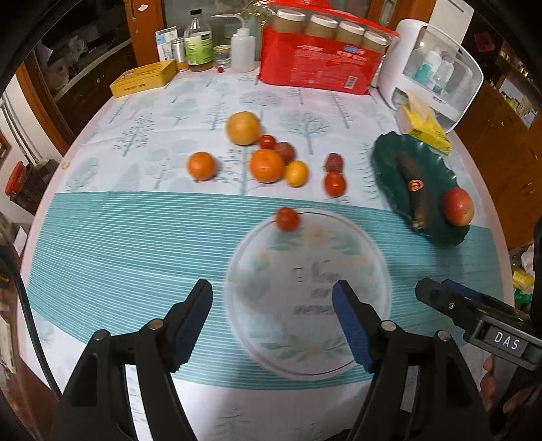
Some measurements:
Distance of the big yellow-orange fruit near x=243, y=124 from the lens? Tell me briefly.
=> Approximately 26.8 centimeters.
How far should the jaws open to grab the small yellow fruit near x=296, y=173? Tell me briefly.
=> About 3.1 centimeters, judging by the image.
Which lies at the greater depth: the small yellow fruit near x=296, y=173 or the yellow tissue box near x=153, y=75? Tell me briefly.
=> The yellow tissue box, by depth.
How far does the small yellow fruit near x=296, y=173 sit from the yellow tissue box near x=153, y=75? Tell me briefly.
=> I get 47.2 centimeters.
